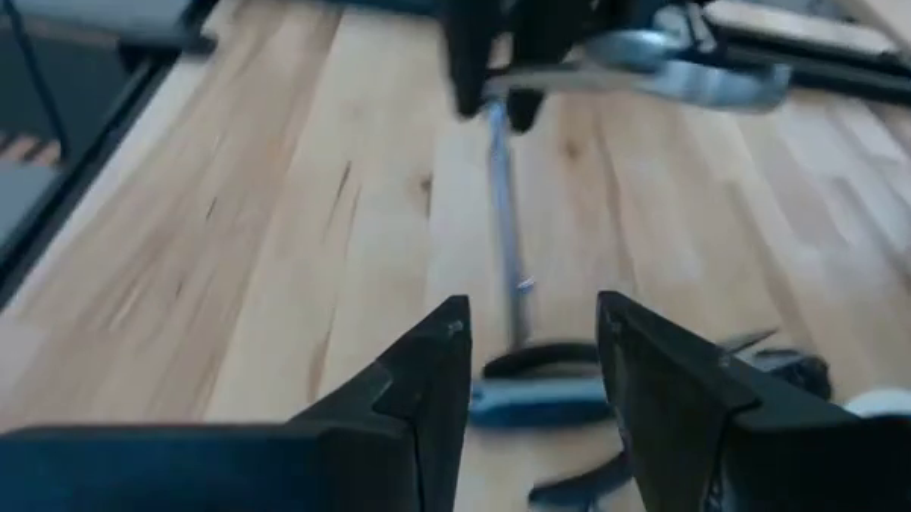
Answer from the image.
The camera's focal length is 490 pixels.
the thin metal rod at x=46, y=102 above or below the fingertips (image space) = above
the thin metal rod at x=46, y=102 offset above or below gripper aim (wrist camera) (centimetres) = up 3.1
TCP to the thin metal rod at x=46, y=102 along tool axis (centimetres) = 19.6
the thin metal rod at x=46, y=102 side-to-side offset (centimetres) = left 26.4
